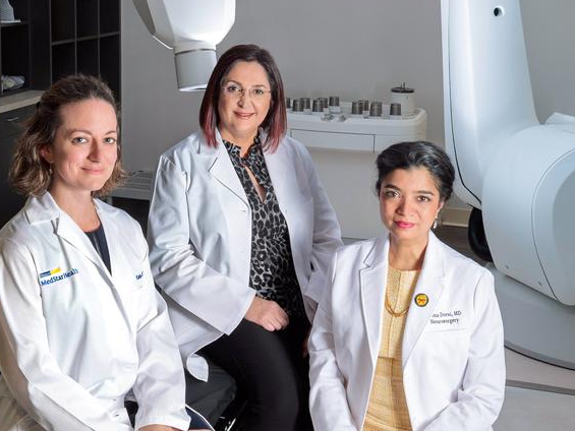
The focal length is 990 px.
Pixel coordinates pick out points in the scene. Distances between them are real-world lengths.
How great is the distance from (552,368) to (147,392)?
233cm

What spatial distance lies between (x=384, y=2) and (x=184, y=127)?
58.2 inches

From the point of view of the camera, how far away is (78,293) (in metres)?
1.91

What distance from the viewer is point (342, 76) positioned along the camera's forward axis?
589cm

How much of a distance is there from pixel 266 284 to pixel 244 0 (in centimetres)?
376

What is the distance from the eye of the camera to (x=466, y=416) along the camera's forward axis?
2131mm

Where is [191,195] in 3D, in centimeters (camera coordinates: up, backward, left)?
(5, -249, 24)

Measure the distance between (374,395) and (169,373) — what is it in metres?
0.46

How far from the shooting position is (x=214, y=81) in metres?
2.47

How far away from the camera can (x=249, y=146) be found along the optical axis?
8.57 feet

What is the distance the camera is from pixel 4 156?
4885mm

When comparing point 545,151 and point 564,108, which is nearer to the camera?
point 545,151

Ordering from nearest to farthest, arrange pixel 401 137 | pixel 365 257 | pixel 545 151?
pixel 365 257 → pixel 545 151 → pixel 401 137

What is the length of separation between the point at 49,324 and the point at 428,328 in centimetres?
81

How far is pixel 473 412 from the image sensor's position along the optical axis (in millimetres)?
2133

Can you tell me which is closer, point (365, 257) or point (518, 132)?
point (365, 257)

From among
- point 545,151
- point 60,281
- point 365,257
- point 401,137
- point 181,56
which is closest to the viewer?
point 181,56

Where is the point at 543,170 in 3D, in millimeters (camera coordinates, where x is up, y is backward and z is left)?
(167, -3719, -948)

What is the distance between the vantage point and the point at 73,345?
1.93 m

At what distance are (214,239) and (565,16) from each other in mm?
3581

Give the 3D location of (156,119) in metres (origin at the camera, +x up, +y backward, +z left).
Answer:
(0.61, -6.31, 0.84)

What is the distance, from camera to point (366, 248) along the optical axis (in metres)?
2.30

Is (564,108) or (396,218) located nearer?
(396,218)
